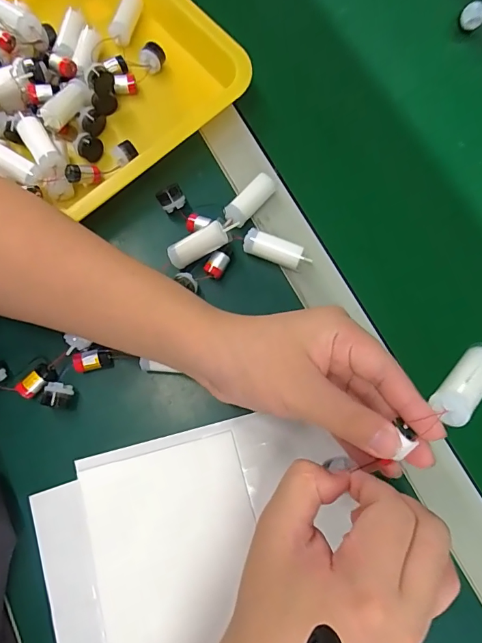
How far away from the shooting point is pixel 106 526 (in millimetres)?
309

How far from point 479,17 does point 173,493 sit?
1.715ft

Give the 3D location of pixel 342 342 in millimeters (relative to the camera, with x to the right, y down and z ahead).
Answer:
(59, 12, 245)

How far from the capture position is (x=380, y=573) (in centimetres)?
18.4

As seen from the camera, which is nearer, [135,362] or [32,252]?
[32,252]

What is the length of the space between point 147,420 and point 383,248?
57.6 centimetres

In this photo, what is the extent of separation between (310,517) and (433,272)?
23.99 inches

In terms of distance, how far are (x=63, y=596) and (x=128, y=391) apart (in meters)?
0.147

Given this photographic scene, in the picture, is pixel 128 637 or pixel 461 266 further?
pixel 461 266

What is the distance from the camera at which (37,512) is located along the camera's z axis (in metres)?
0.309

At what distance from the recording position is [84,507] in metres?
0.311

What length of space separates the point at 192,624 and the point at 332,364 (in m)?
0.207

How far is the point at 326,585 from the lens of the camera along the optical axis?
18.8 cm

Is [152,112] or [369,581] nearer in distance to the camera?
[369,581]

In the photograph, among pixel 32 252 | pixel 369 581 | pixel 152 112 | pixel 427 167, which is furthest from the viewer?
pixel 427 167

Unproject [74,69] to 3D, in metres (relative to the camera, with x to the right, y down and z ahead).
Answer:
(-0.148, -0.224, 0.373)

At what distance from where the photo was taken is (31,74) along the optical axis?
36.8cm

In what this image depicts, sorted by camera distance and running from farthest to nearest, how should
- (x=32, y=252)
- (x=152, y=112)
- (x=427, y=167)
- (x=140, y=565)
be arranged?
(x=427, y=167)
(x=152, y=112)
(x=140, y=565)
(x=32, y=252)

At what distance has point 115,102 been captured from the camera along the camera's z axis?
392mm

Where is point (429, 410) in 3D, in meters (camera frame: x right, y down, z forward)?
(0.102, 0.048, 0.226)

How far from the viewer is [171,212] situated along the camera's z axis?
36.5 cm

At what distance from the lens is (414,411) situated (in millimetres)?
230

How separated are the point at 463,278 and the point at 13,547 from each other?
2.272 feet
